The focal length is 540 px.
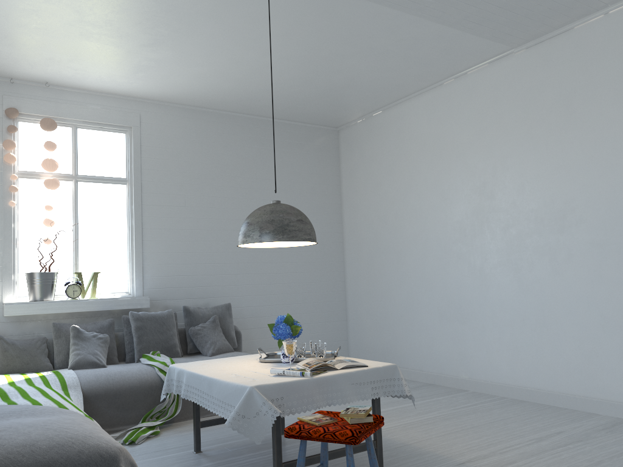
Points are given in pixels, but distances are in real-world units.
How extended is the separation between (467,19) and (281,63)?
77.0 inches

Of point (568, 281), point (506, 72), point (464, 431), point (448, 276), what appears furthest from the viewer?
point (448, 276)

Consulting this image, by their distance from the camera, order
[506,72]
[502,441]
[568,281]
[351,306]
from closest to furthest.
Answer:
1. [502,441]
2. [568,281]
3. [506,72]
4. [351,306]

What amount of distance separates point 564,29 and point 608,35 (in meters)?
0.44

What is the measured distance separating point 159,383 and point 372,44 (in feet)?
13.0

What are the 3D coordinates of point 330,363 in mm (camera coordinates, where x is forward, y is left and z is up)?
(3769, -134, -843)

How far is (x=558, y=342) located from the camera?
5276mm

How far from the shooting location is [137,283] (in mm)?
6510

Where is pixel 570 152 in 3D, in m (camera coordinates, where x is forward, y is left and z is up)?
(5.18, -2.49, 0.87)

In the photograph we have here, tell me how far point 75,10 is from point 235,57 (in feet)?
5.27

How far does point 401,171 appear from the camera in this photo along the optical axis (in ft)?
23.5

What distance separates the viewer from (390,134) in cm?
735

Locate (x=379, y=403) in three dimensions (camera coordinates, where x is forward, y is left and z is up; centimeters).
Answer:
(362, -45, -107)

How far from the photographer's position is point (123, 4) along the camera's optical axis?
14.8 ft

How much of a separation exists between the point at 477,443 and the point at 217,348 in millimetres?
3014

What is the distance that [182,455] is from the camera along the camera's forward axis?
165 inches

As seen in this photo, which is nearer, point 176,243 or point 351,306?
point 176,243

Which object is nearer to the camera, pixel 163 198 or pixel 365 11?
pixel 365 11

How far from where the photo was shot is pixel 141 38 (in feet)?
16.8

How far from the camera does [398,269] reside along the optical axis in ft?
23.6

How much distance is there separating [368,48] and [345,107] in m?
1.83

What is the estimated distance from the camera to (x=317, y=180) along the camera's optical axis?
8101 millimetres

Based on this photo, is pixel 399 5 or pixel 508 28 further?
pixel 508 28
